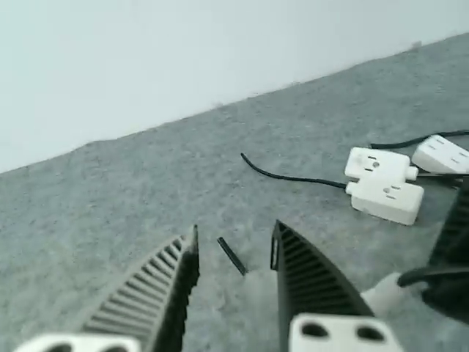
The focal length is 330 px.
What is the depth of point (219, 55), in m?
0.423
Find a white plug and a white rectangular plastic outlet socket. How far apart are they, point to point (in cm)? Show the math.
White plug: pixel (437, 154), depth ≈ 28.4 cm
White rectangular plastic outlet socket: pixel (365, 163), depth ≈ 29.3 cm
Offset across the image ≈ 5.8 cm
Depth offset = 29.3 - 28.4 = 0.9 cm
Total distance = sqrt(offset across the image^2 + depth offset^2) = sqrt(5.8^2 + 0.9^2) = 5.9 cm
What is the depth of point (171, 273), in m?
0.096
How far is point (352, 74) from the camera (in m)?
0.462
